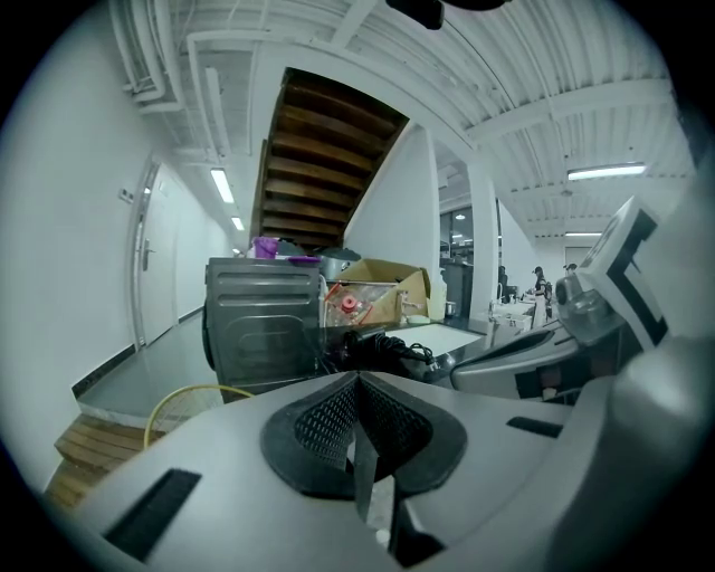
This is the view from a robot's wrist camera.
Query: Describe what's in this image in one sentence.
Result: A fisheye view from a gripper shows a cluttered area with a grey appliance, an open cardboard box and black cables below a wooden staircase, with a white corridor on the left and people working in the background on the right.
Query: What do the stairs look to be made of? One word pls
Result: Wood
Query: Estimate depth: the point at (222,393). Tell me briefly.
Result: The camera is 0.591 metres from the point at (222,393).
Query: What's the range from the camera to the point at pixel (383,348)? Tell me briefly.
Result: It's 0.426 metres away.
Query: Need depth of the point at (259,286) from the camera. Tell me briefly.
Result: I'd estimate 0.677 metres.
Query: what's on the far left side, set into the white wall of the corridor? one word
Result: Door
